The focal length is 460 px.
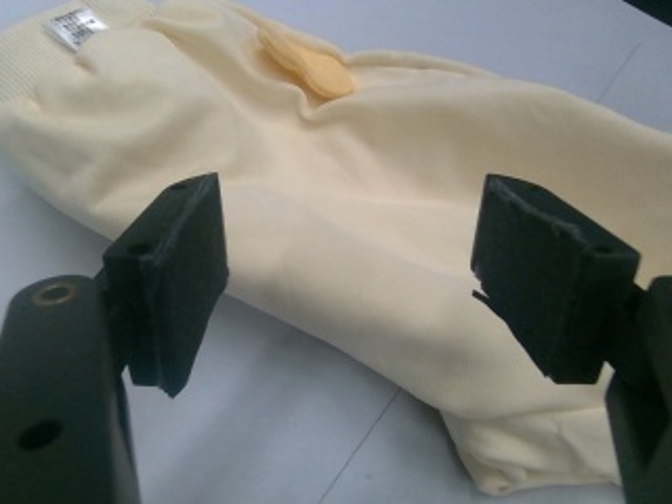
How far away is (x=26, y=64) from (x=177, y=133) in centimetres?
5.8

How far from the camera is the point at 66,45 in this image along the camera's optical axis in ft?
0.525

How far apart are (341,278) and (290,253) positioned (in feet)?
0.062

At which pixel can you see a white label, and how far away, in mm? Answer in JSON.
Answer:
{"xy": [76, 24], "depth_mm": 165}

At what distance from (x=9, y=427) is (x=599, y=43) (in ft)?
1.410

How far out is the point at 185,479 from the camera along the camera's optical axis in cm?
14.3

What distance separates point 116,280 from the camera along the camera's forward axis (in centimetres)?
7.5

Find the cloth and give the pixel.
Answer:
[379,177]

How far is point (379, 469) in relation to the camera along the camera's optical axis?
160mm

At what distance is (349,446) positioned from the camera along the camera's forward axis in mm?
161

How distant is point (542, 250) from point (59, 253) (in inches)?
6.62

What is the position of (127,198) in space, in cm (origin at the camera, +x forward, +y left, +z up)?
(14.8, 6.9, 1.8)

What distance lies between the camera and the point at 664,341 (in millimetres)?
66

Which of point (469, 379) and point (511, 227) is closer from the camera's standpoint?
point (511, 227)

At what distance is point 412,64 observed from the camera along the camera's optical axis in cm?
23.6

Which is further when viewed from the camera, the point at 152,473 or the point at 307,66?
the point at 307,66

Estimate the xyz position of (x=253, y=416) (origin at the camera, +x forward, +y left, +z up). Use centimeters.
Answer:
(15.8, 2.9, -5.8)

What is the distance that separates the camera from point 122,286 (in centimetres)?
7.5
